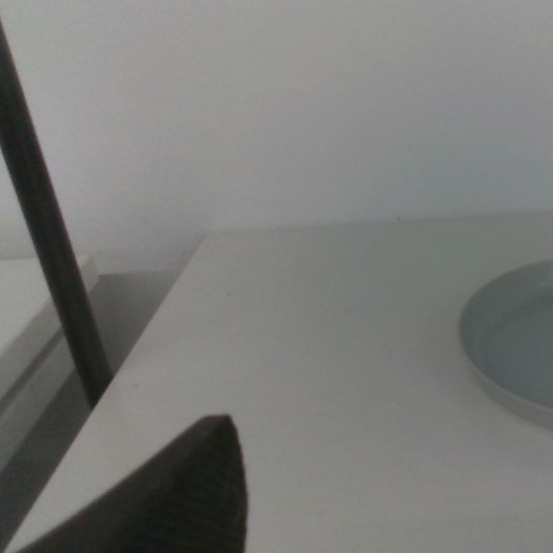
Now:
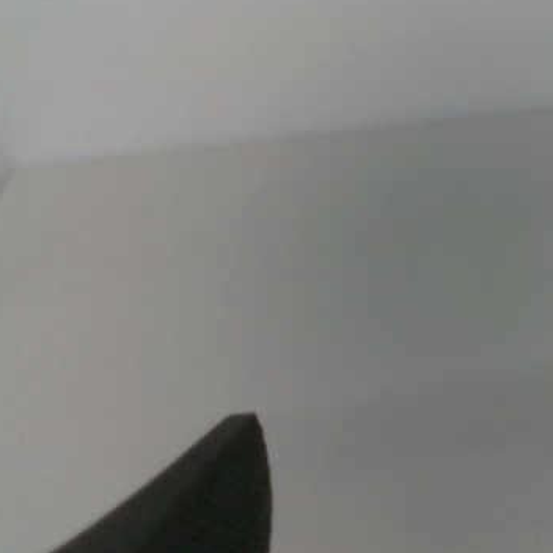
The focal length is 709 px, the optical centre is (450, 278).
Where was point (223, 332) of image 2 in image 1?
[387, 400]
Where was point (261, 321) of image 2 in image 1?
[423, 393]
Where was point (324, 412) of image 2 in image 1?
[483, 485]
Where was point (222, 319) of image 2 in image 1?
[386, 389]
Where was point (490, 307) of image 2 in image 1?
out of view
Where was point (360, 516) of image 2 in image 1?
out of view
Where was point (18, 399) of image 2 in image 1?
hidden
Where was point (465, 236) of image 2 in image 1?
out of view
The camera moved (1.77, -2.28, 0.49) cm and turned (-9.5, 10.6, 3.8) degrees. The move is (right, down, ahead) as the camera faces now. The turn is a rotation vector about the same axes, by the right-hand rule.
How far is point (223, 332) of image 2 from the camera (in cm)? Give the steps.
Match in image 1: (387, 400)
Lens distortion: small
With the camera's turn undone = (387, 400) rotated by (9.5, -10.6, -3.8) degrees = (257, 291)
Shift in y = 291 - 332 = -41 px
Pixels from centre = 291 - 278 = 13 px
Depth = (focal length * move down - pixels from centre * move ahead) / shift = (709 * (-2.28) - 13 * 0.49) / (-41) = (-1616.52 - 6.37) / (-41) = -1622.89 / (-41) = 39.6 cm
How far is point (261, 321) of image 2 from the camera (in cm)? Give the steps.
Match in image 1: (423, 393)
Lens distortion: small
With the camera's turn undone = (423, 393) rotated by (9.5, -10.6, -3.8) degrees = (294, 281)
Shift in y = 281 - 321 = -40 px
Pixels from centre = 281 - 278 = 3 px
Depth = (focal length * move down - pixels from centre * move ahead) / shift = (709 * (-2.28) - 3 * 0.49) / (-40) = (-1616.52 - 1.47) / (-40) = -1617.99 / (-40) = 40.4 cm
